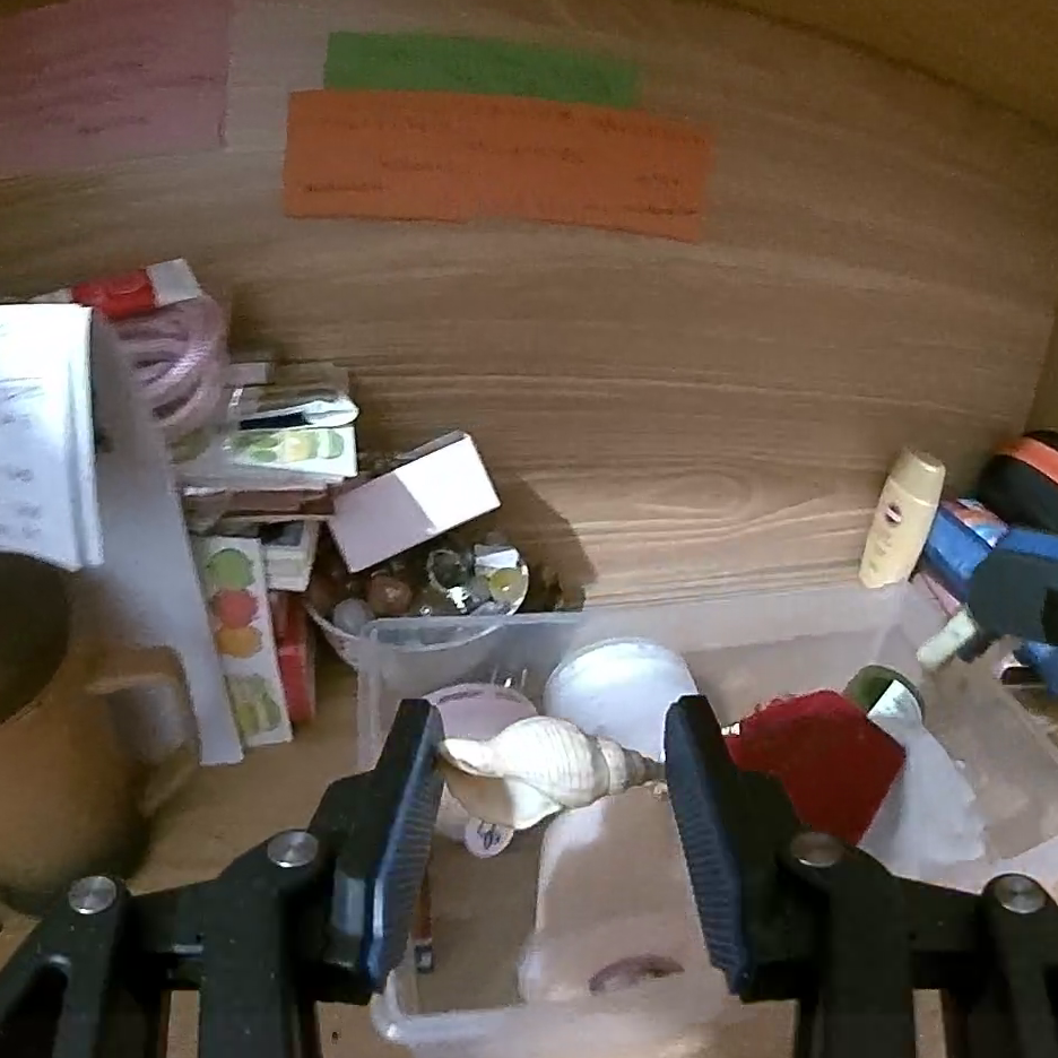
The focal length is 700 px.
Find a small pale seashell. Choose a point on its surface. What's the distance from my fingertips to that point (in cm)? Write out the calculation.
Where the fingertips would meet: at (556, 723), depth: about 13.1 cm
Small pale seashell: at (543, 768), depth: about 11.0 cm
Ahead = object depth - fingertip depth = 11.0 - 13.1 = -2.1 cm
Right of the fingertips: about -0.2 cm
Down from the fingertips: about 0.2 cm
Total distance = sqrt(ahead^2 + right^2 + down^2) = sqrt((-2.1)^2 + (-0.2)^2 + 0.2^2) = 2.1 cm
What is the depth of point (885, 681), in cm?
28.0
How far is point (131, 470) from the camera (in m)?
0.189
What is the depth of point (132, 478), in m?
0.191
